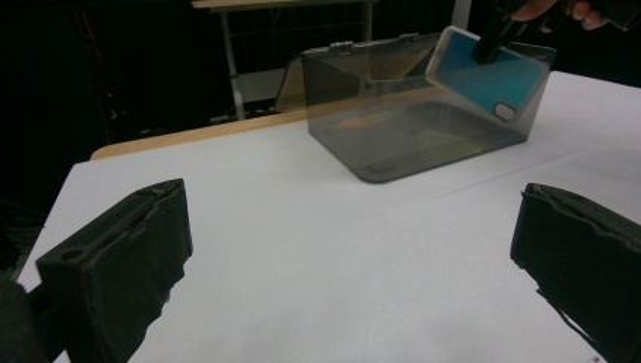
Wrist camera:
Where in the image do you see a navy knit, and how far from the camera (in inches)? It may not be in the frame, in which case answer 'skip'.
skip
how far away is the surface at (334, 126) from the camera in this shot
Report lengths in inches.
13.5 inches.
Range to the phone at (484, 74) in inches? It may not be in the frame, in which case answer 'skip'.
11.9 inches.
